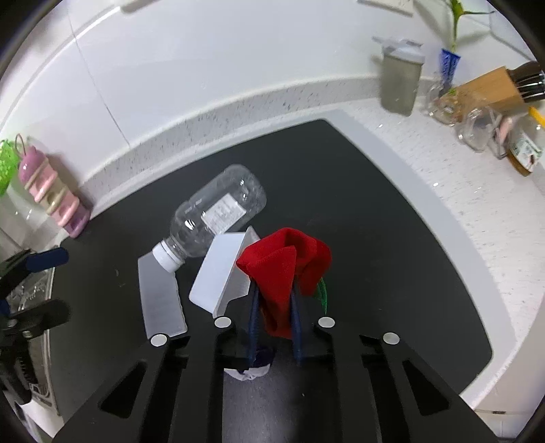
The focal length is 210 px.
Say the depth of the red cloth seen at 286,272. Tell me briefly.
0.106 meters, roughly.
Say the depth of the point at 418,293. Tell me briefly.
0.160 meters, roughly.
Say the depth of the point at 342,192. Tell me briefly.
0.238 meters, roughly.
Say the depth of the point at 433,241. Tell me briefly.
0.184 meters, roughly.
